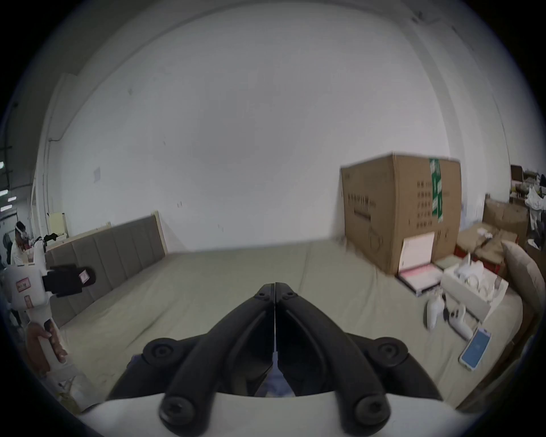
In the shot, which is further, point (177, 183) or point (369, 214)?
point (177, 183)

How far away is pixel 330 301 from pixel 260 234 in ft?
2.505

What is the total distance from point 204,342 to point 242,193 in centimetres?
111.9

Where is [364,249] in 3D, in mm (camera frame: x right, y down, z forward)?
(514, 169, 799)

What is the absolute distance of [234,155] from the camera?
1074 millimetres

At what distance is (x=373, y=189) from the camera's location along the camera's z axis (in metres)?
0.653

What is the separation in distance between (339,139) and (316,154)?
0.700ft

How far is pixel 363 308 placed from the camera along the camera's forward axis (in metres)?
0.419

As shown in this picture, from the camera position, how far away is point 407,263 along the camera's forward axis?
526mm

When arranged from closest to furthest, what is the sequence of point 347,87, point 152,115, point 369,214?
point 369,214, point 347,87, point 152,115

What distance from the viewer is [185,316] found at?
1.537ft

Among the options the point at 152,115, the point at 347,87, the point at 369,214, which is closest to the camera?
the point at 369,214

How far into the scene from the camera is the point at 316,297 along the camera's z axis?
1.735 ft

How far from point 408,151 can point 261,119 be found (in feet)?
4.059

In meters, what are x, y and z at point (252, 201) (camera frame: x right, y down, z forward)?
(-0.145, -0.126, 1.135)

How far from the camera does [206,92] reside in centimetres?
96.7

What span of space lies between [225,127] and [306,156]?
2.064 feet

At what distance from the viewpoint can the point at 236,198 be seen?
3.732ft

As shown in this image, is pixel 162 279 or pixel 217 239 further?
pixel 217 239

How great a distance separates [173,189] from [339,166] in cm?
129.2

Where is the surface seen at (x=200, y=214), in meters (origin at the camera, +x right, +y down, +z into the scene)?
(-0.562, -0.034, 1.175)

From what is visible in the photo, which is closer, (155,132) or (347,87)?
(347,87)

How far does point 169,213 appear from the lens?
3.895ft
